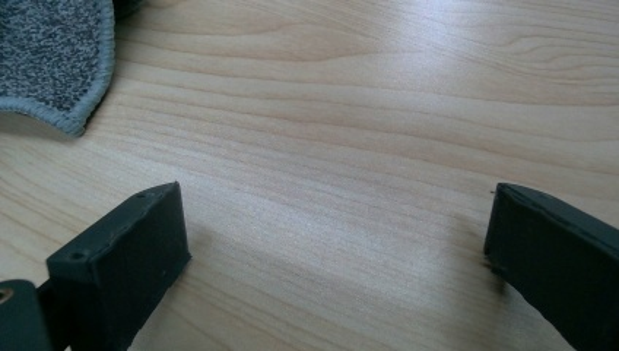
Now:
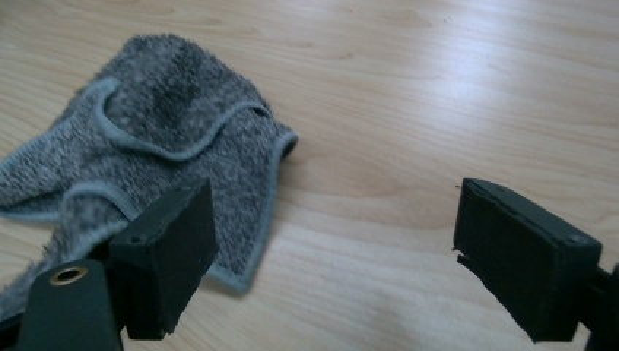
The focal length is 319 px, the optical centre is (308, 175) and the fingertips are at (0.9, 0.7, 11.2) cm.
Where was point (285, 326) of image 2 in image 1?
[125, 166]
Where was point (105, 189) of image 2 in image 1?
out of view
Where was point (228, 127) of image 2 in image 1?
out of view
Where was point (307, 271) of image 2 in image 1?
[165, 110]
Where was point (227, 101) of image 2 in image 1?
out of view
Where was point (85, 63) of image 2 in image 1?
out of view
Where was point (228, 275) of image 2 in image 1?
[48, 110]
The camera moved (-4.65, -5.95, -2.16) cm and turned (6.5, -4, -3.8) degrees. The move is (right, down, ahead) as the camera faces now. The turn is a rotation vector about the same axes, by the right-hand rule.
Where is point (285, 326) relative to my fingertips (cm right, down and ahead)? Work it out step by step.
Same point in image 1: (125, 166)
Lens distortion: small
Corrected for the turn = (125, 166) rotated by (-6.5, 4, 3.8) degrees = (153, 191)
Shift in y = 191 − 326 = -135 px
Pixels from centre = 191 − 175 = 16 px
Depth = (focal length × move down − pixels from centre × move ahead) ÷ shift = (319 × (-5.95) − 16 × (-2.16)) ÷ (-135) = (-1898.05 − (-34.56)) ÷ (-135) = -1863.49 ÷ (-135) = 13.8 cm
Right of the camera = (x − centre x) × depth ÷ focal length = (285 − 308) × 13.8 ÷ 319 = -1.0 cm
Down from the camera = (y − centre y) × depth ÷ focal length = (326 − 175) × 13.8 ÷ 319 = 6.5 cm
Offset = (right, down, depth) − fingertips = (-1.0, 6.5, 13.8) − (0.9, 0.7, 11.2) = (-1.9, 5.8, 2.6) cm
Between the fingers? no
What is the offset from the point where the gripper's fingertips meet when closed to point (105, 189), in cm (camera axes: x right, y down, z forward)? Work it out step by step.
Same point in image 1: out of view, so can't triangulate
Estimated depth ≈ 12.3 cm
Right of the camera = (x − centre x) × depth ÷ focal length = (105 − 308) × 12.3 ÷ 319 = -7.8 cm
Down from the camera = (y − centre y) × depth ÷ focal length = (189 − 175) × 12.3 ÷ 319 = 0.5 cm
Offset = (right, down, depth) − fingertips = (-7.8, 0.5, 12.3) − (0.9, 0.7, 11.2) = (-8.7, -0.2, 1.1) cm
Between the fingers? no
